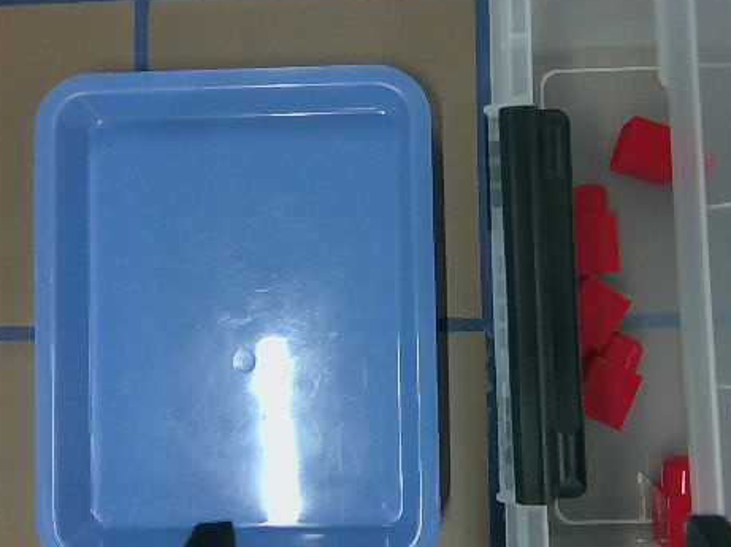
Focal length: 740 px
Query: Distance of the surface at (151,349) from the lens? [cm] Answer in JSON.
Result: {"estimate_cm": 53}
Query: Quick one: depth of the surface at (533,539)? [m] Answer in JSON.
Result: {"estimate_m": 0.33}
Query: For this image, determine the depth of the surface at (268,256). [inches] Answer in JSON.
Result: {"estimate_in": 20}
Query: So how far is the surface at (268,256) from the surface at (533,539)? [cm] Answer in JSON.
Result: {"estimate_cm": 27}
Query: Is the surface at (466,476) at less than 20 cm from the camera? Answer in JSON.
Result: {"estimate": false}
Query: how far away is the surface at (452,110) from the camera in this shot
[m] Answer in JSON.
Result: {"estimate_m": 0.51}
